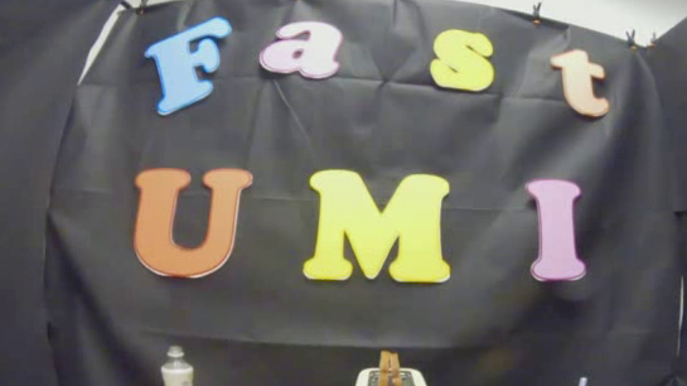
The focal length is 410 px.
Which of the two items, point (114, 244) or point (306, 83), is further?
point (306, 83)

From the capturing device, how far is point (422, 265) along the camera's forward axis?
91.7 cm

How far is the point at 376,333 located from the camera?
0.86 m

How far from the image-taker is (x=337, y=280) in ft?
2.99

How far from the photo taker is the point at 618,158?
3.228 feet

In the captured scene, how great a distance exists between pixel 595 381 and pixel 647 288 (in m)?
0.33

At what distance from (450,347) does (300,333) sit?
348mm

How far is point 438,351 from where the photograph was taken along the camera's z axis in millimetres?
839

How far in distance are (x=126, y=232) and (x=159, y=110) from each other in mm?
403

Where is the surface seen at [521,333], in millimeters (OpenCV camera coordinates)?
(419, 378, 846)

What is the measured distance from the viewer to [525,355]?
0.83 m

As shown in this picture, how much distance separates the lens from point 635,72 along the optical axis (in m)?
1.07

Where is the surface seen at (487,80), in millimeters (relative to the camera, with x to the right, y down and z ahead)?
(398, -396, 1104)

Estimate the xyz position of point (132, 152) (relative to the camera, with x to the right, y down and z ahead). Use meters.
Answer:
(-0.591, -0.157, 1.021)

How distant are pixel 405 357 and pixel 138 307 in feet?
2.20

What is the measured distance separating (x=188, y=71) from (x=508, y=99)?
0.94 m

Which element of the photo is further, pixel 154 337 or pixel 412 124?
pixel 412 124

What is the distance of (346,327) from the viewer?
0.87 m

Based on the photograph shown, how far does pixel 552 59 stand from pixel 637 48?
0.40 m

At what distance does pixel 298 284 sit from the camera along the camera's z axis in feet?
2.98

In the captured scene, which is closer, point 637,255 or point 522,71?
point 637,255
